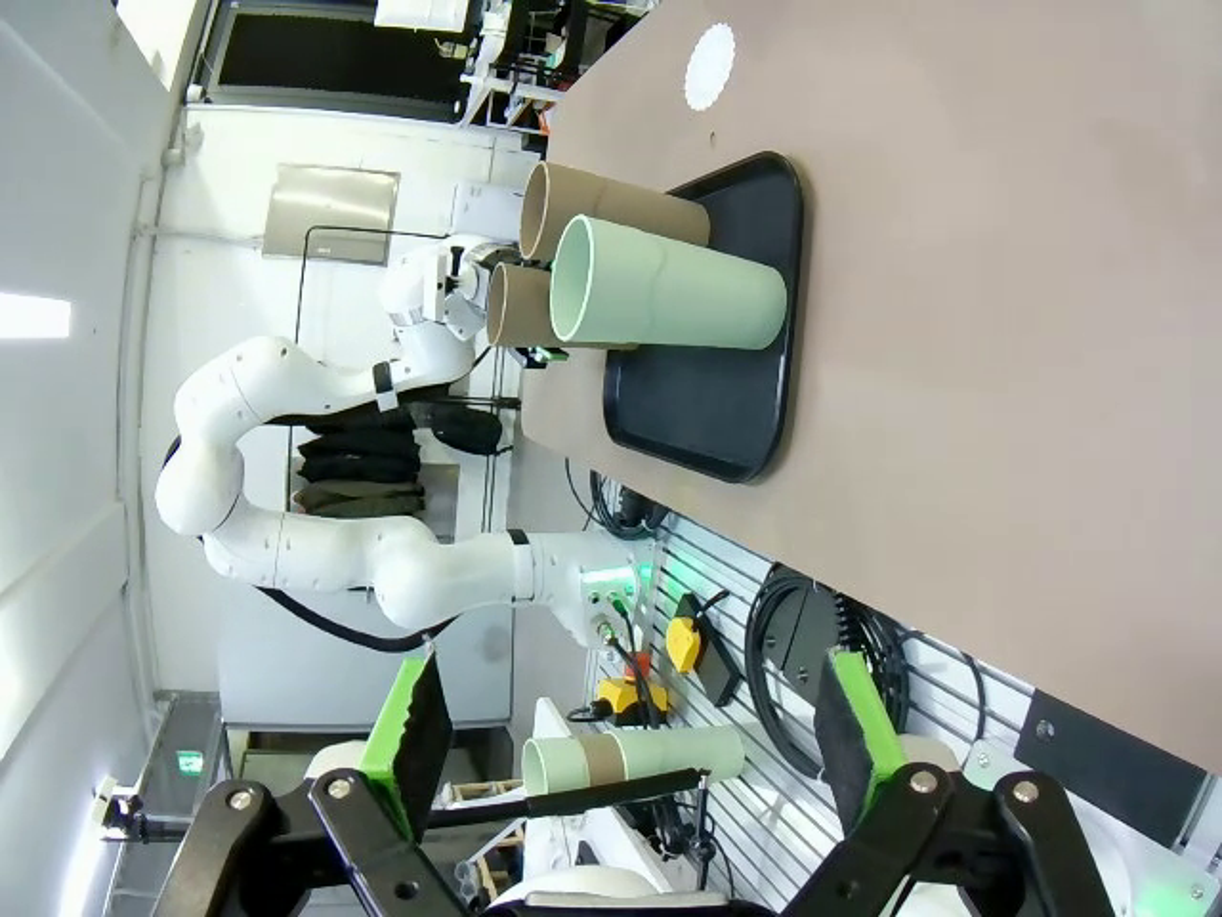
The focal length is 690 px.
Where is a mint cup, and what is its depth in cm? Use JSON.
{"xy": [631, 285], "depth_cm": 43.4}
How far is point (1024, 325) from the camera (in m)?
0.302
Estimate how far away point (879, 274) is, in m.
0.403
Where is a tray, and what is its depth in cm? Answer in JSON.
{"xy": [701, 409], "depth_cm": 61.0}
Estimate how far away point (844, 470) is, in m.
0.435
